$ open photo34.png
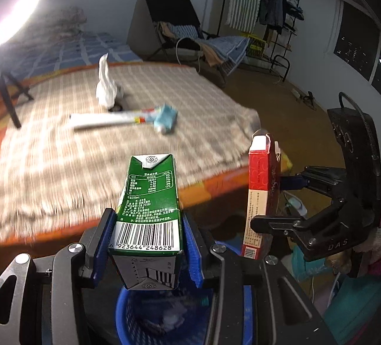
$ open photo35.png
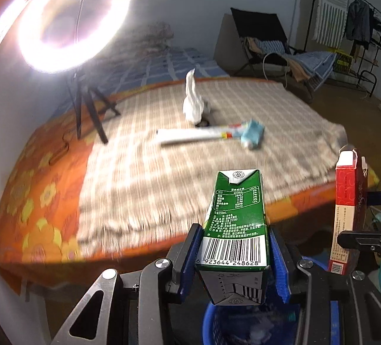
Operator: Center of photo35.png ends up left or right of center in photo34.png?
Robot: left
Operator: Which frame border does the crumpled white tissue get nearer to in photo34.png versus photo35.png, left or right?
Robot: left
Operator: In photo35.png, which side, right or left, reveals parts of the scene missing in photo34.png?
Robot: left
